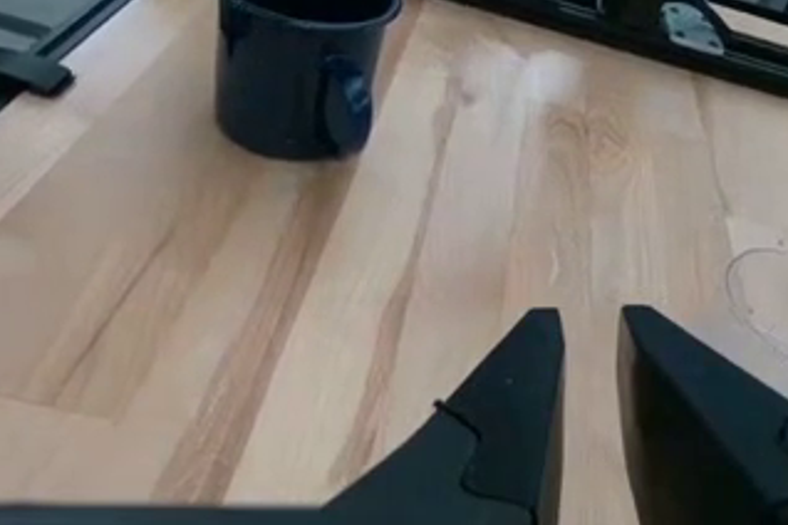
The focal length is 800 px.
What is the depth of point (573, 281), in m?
0.43
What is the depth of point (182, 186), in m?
0.41
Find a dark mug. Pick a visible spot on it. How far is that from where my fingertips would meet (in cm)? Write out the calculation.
Where the fingertips would meet: pixel (586, 338), depth: about 10.9 cm
Dark mug: pixel (310, 50), depth: about 39.9 cm
Forward = object depth - fingertip depth = 39.9 - 10.9 = 29.0 cm
Right of the fingertips: about -10.9 cm
Down from the fingertips: about -9.4 cm
Distance = sqrt(forward^2 + right^2 + down^2) = sqrt(29.0^2 + (-10.9)^2 + (-9.4)^2) = 32.4 cm
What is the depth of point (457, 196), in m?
0.46
